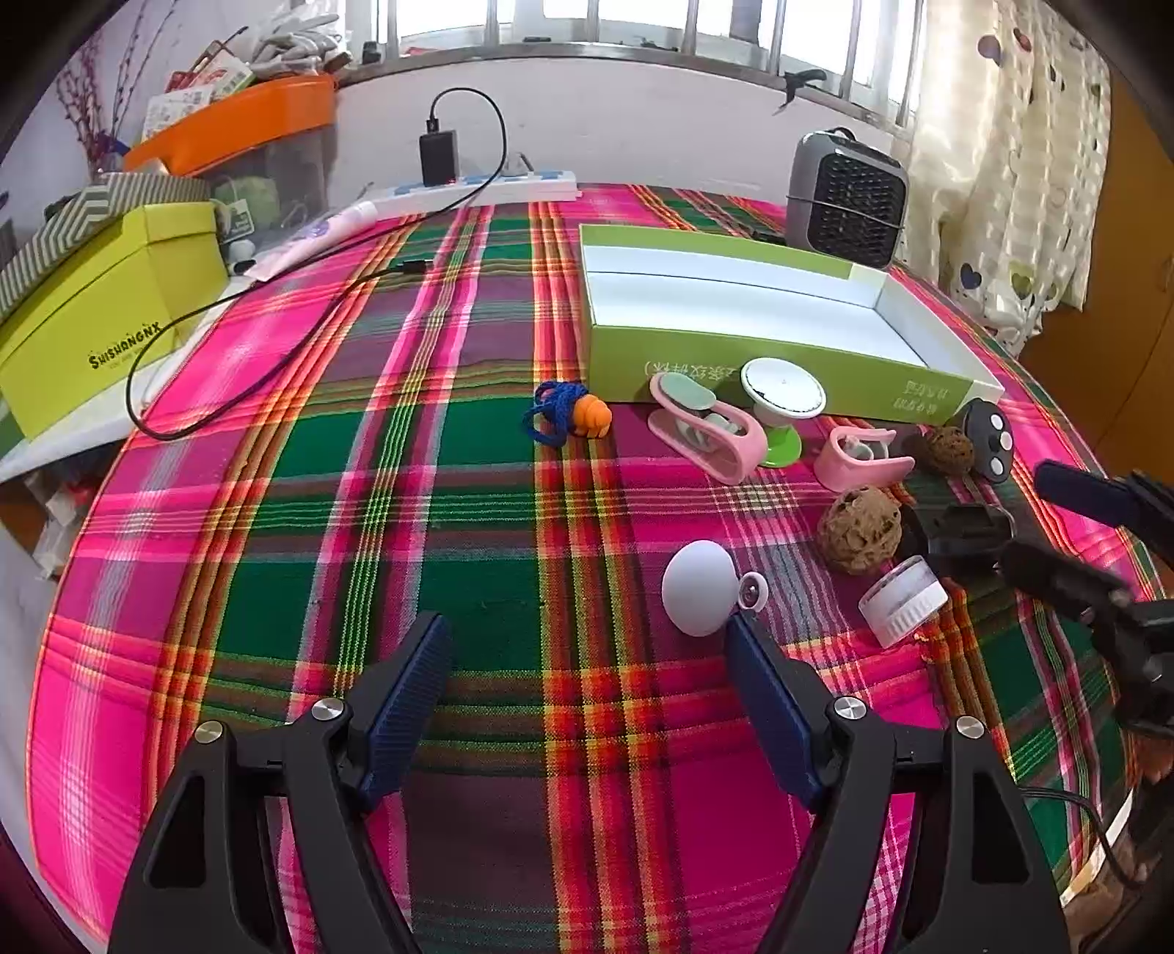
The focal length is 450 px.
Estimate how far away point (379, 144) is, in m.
0.446
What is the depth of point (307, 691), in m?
0.105
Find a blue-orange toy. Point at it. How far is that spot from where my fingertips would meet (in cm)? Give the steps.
Where the fingertips would meet: pixel (586, 617), depth: about 13.1 cm
Blue-orange toy: pixel (577, 412), depth: about 16.0 cm
Ahead = object depth - fingertip depth = 16.0 - 13.1 = 2.9 cm
Right of the fingertips: about -0.3 cm
Down from the fingertips: about -6.6 cm
Total distance = sqrt(ahead^2 + right^2 + down^2) = sqrt(2.9^2 + (-0.3)^2 + (-6.6)^2) = 7.2 cm
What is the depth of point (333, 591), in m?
0.127
